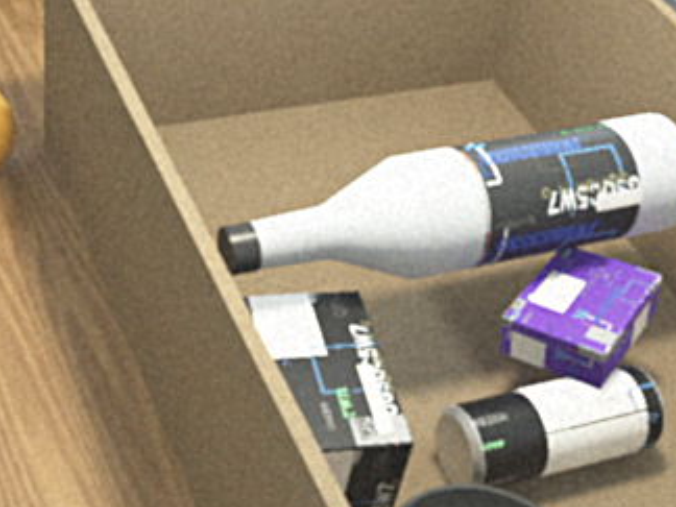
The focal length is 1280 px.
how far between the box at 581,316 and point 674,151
12 cm
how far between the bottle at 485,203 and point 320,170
24 cm
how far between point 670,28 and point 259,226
34 cm
